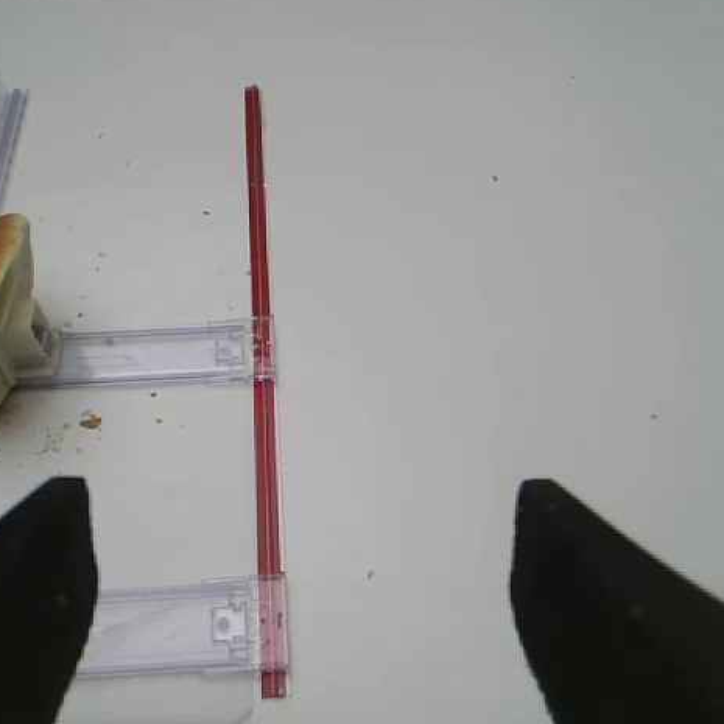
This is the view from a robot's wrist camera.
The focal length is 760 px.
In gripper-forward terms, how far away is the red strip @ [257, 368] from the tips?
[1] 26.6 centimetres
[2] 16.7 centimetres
1
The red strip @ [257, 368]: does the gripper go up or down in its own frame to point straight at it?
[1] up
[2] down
2
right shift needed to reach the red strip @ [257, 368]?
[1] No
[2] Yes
1
